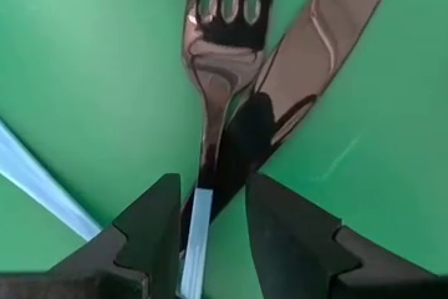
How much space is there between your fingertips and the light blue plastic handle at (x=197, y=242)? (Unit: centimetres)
I'd put it at 1.7 cm.

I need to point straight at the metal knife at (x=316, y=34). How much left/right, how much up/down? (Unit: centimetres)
Go 2.8 cm right and 4.0 cm up.

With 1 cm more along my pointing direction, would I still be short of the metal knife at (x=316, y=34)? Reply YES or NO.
YES

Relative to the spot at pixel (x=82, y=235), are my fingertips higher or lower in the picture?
In the picture, the fingertips appear higher than the spot at pixel (x=82, y=235).

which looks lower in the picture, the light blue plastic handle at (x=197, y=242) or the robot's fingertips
In the picture, the light blue plastic handle at (x=197, y=242) appears lower than the robot's fingertips.

